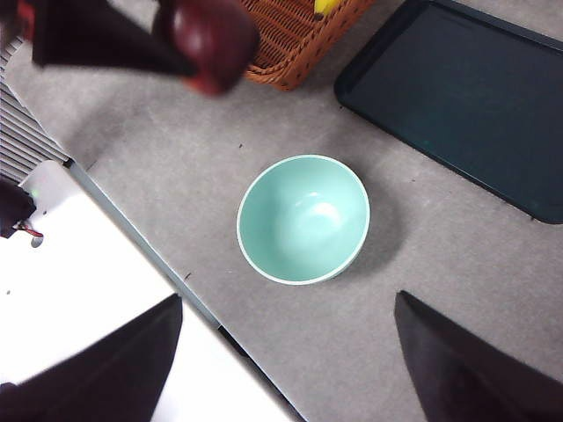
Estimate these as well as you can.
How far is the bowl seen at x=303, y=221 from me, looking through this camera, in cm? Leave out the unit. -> 39.7
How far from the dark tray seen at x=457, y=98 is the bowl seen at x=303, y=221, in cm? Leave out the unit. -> 19.6
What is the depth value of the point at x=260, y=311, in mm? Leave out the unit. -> 382
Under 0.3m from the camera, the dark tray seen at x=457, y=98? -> No
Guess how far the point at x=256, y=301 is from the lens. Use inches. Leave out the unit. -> 15.2
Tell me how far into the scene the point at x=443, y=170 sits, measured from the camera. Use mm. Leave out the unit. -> 378
